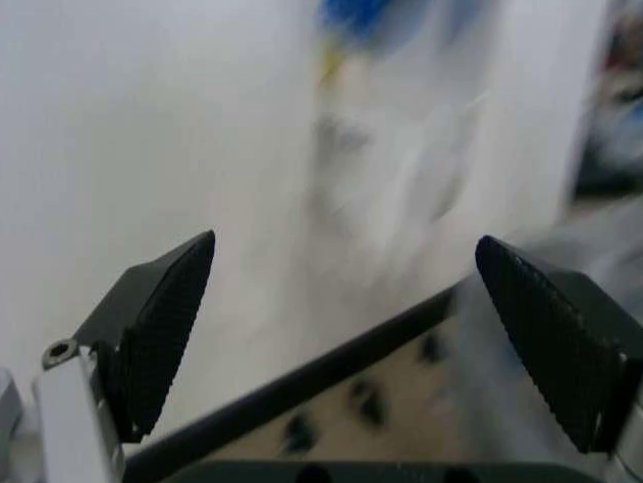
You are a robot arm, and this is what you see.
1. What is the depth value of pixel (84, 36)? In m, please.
Maybe 0.267 m.
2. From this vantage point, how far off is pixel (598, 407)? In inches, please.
Depth: 2.9 in.
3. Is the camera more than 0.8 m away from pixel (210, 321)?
nope
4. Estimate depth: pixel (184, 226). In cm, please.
35.1 cm from the camera.
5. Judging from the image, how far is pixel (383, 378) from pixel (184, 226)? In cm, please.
Somewhere around 36.1 cm.
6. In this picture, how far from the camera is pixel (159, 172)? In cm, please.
I'd estimate 32.4 cm.
